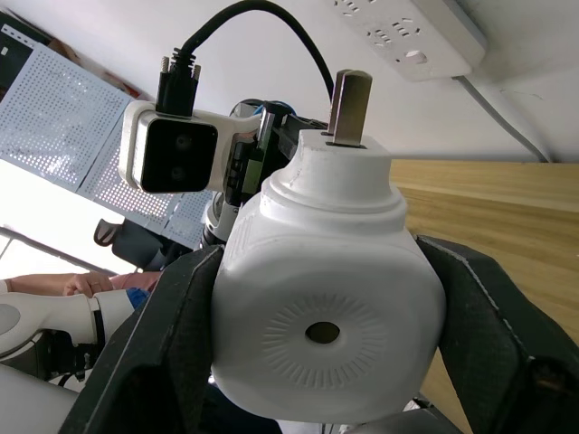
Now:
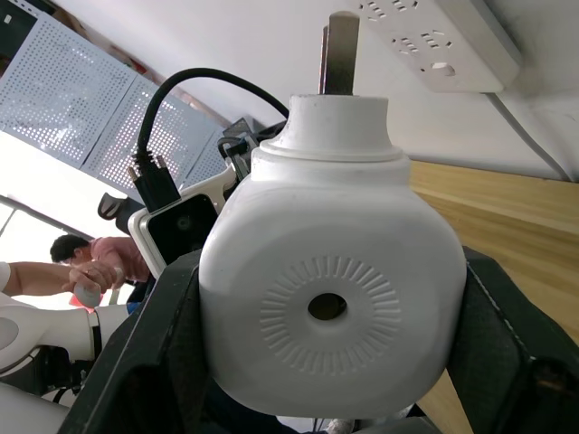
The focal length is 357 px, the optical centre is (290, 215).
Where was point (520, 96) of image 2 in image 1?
[491, 80]
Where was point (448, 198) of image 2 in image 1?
[435, 190]
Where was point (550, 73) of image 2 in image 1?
[514, 55]
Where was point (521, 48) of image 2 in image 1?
[485, 32]
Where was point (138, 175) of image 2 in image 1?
moved
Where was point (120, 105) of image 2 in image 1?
[115, 128]
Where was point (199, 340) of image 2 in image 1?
on the gripper
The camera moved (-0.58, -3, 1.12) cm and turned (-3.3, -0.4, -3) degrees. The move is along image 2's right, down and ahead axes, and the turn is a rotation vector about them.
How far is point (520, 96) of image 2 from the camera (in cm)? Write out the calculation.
Match in image 1: (491, 80)
Lens distortion: small
With the camera's turn undone = (491, 80) rotated by (3.3, 0.4, 3) degrees = (507, 67)
Disparity in y = 67 - 96 = -29 px
Pixels from centre = 67 - 215 = -148 px
Depth = (focal length × move down - pixels from centre × move ahead) / disparity = (357 × (-3) - (-148) × 1.12) / (-29) = (-1071 - (-165.76)) / (-29) = -905.24 / (-29) = 31.2 cm
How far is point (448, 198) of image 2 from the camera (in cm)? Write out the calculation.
Match in image 1: (435, 190)
Lens distortion: small
With the camera's turn undone = (435, 190) rotated by (3.3, 0.4, 3) degrees = (440, 177)
Disparity in y = 177 - 198 = -21 px
Pixels from centre = 177 - 215 = -38 px
Depth = (focal length × move down - pixels from centre × move ahead) / disparity = (357 × (-3) - (-38) × 1.12) / (-21) = (-1071 - (-42.56)) / (-21) = -1028.44 / (-21) = 49.0 cm
